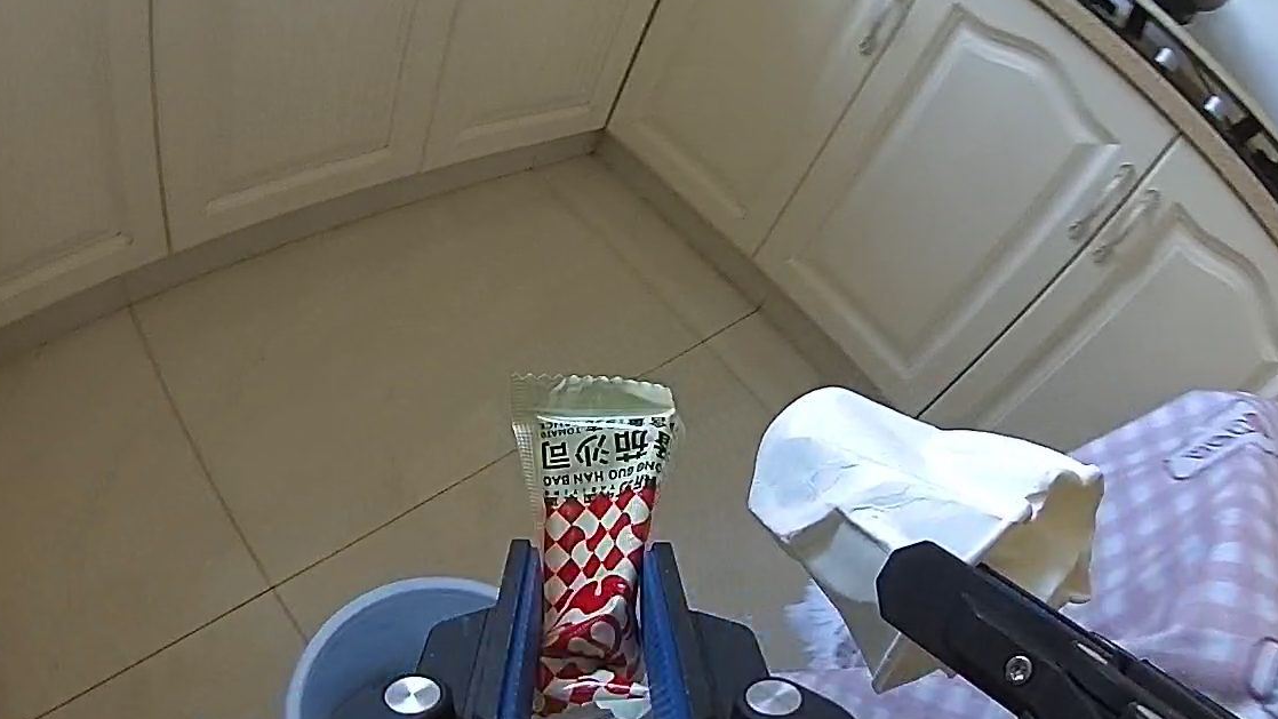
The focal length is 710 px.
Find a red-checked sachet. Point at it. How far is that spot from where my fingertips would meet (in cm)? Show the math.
Where the fingertips would meet: at (586, 572), depth ≈ 13.1 cm
Red-checked sachet: at (594, 513), depth ≈ 12.5 cm
Ahead = object depth − fingertip depth = 12.5 − 13.1 = -0.6 cm
Right of the fingertips ≈ 0.2 cm
Down from the fingertips ≈ -1.2 cm
Distance = √(ahead² + right² + down²) = √((-0.6)² + 0.2² + (-1.2)²) = 1.4 cm
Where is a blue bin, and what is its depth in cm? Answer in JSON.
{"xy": [349, 650], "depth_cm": 53.9}
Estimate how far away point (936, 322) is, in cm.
102.2
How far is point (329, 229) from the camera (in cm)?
106.3
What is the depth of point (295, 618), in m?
0.723
